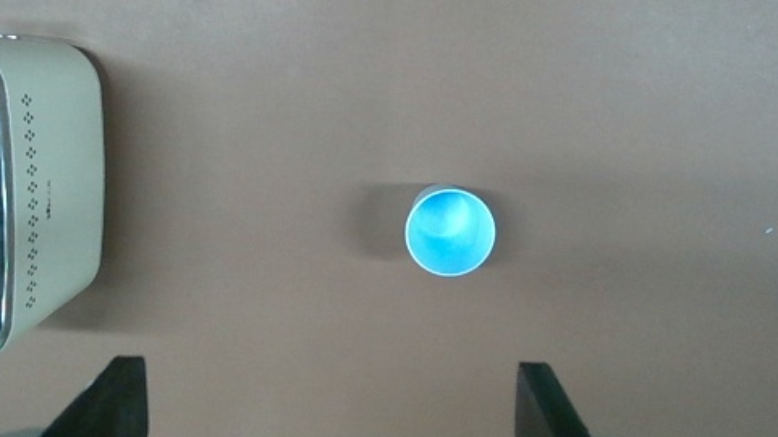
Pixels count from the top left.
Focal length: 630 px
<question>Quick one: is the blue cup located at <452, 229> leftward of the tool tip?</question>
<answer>Nope</answer>
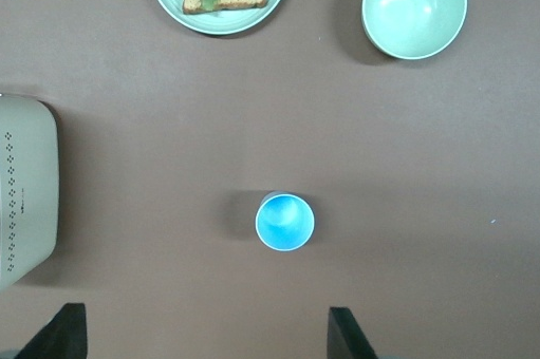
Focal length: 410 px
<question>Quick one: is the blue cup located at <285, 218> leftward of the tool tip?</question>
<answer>Nope</answer>
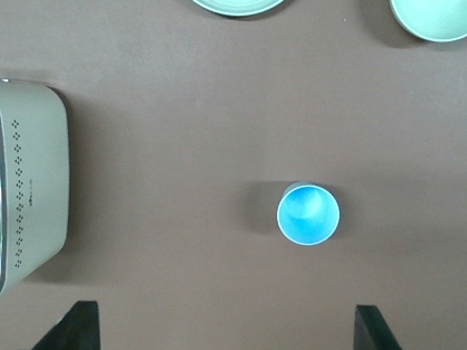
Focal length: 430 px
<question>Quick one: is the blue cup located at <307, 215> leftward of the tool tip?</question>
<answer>Nope</answer>
